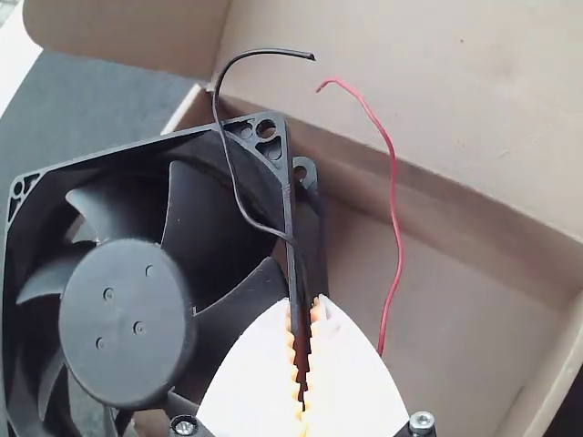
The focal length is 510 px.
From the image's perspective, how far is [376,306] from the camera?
0.790 ft

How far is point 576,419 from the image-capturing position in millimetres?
183

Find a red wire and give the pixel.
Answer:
(393, 220)

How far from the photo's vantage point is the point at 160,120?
0.365 meters

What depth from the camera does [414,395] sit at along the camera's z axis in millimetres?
218

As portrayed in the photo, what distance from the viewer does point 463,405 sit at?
0.680 feet

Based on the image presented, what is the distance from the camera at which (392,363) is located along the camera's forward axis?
228 millimetres

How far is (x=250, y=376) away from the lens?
0.376 feet

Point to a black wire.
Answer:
(230,157)

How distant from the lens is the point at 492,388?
0.205m
